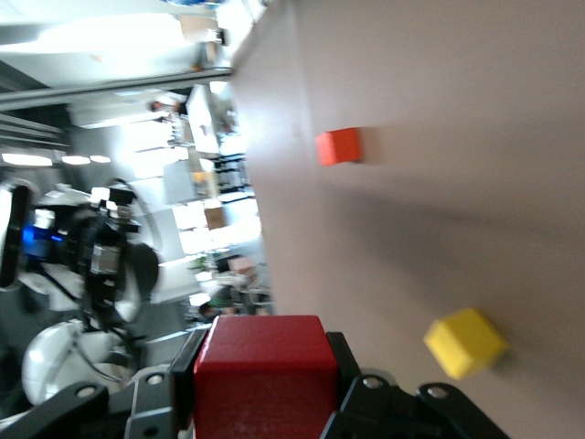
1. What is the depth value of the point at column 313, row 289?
about 37.9 inches
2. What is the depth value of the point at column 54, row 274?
about 16.7 inches
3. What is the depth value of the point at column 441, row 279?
about 17.1 inches
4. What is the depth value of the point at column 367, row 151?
about 20.9 inches
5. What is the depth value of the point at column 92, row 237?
about 15.9 inches
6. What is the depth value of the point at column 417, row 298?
about 19.4 inches
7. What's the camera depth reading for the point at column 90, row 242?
about 15.9 inches
